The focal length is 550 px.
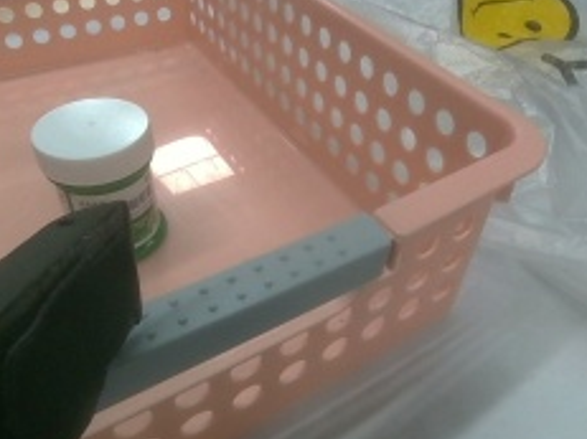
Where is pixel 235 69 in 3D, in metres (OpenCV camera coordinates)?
(-0.033, -0.087, 0.319)

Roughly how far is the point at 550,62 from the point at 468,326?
22.3cm

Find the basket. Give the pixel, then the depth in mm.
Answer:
[326,100], 244 mm

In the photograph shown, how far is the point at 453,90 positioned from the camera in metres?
0.18

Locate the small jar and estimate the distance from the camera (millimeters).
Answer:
(97,171), 192 millimeters

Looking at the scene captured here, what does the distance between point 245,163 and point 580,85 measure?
0.718ft

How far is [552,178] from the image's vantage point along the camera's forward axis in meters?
0.27

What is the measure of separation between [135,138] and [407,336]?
11.9 centimetres

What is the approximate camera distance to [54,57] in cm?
33.9

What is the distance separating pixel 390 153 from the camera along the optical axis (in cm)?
21.6

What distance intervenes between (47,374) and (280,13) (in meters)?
0.22

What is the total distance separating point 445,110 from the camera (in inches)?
7.13

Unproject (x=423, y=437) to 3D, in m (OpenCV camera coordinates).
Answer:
(0.042, 0.070, 0.178)

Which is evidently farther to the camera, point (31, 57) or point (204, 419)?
point (31, 57)

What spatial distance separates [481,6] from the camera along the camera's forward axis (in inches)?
14.14

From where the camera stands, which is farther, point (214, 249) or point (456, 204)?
point (214, 249)

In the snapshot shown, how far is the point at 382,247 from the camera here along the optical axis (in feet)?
0.40

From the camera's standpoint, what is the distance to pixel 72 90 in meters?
0.32

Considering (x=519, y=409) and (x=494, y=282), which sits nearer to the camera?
(x=519, y=409)
